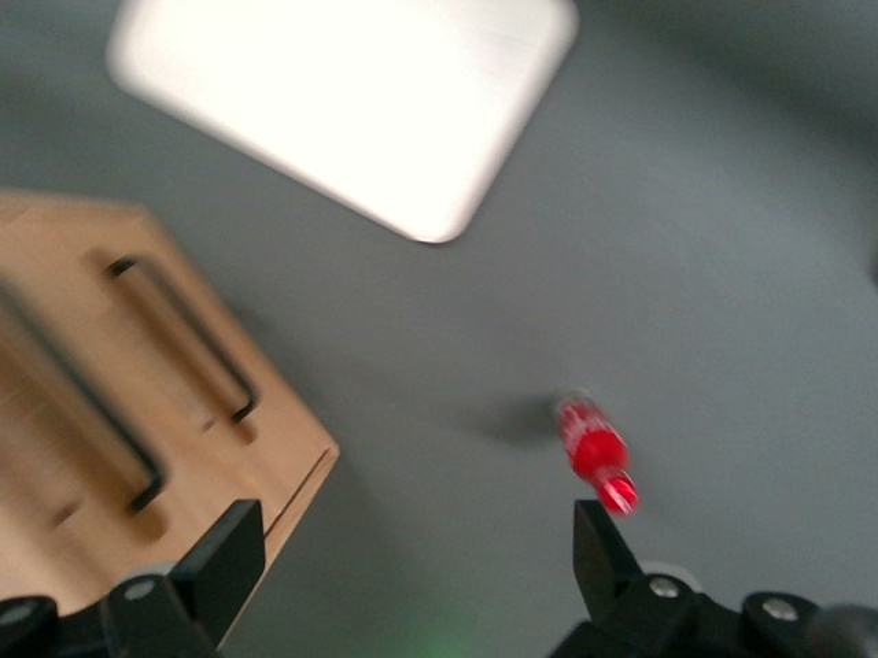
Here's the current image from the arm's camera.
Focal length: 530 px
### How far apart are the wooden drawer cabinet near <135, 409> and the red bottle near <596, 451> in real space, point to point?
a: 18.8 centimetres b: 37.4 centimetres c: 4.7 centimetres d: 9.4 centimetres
b

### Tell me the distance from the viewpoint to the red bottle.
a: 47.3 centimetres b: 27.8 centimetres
a

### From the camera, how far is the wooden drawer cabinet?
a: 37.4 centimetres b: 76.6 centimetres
a

